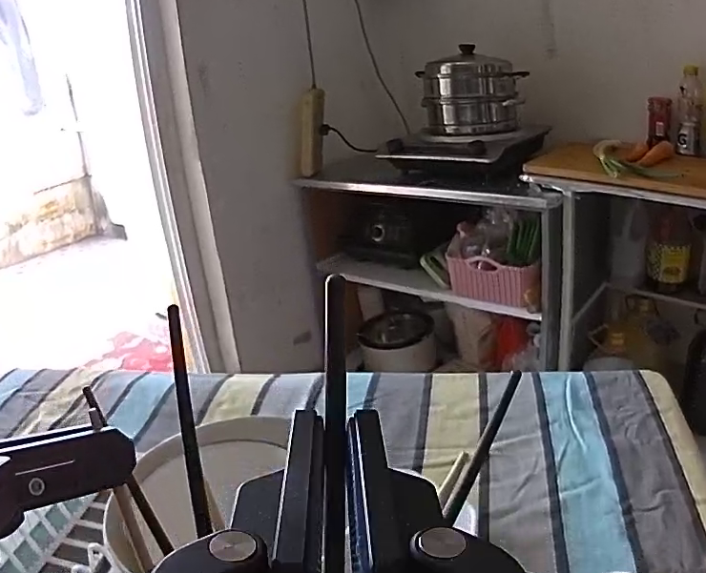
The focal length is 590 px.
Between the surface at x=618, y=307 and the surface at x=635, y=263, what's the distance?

Approximately 0.4 feet

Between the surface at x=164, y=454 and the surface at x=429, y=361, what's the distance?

Approximately 4.5 feet

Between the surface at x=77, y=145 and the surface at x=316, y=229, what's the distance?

Approximately 6.9 feet

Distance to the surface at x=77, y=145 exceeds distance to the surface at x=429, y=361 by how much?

Approximately 4.4 feet

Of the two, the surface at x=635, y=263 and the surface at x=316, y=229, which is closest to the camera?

The surface at x=635, y=263

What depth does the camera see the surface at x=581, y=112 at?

Approximately 4.8 feet

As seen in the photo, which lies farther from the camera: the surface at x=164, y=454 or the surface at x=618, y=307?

The surface at x=618, y=307

